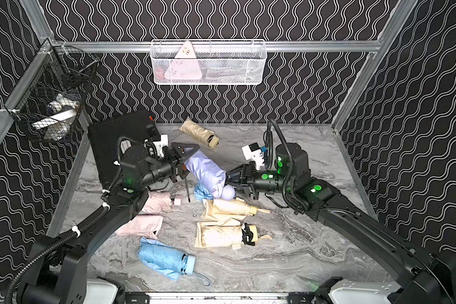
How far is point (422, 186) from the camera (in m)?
0.764
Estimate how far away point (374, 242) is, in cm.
46.5
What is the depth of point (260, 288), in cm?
79.6
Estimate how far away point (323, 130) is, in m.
1.212
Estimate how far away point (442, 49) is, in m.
0.718
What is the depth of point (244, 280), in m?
0.808
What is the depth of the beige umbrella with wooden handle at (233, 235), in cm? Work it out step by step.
Edges: (233, 221), (233, 249)
Physical size: about 9.3 cm
Size in pixels = 249 - 221 = 28 px
Focal length: about 260 px
Distance from the camera = focal length * physical size / size in pixels = 260 * 9.3 / 28 = 86.4 cm
